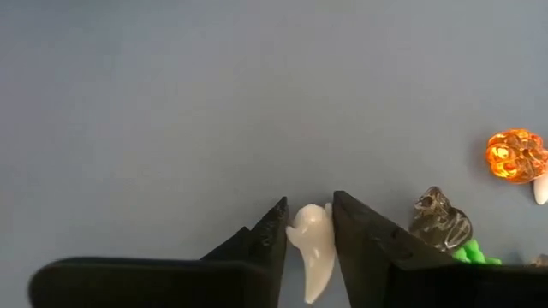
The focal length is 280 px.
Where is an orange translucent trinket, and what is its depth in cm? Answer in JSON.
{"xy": [516, 154], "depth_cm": 11.6}
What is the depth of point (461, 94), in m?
0.127
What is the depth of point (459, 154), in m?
0.122
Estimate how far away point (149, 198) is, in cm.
10.2
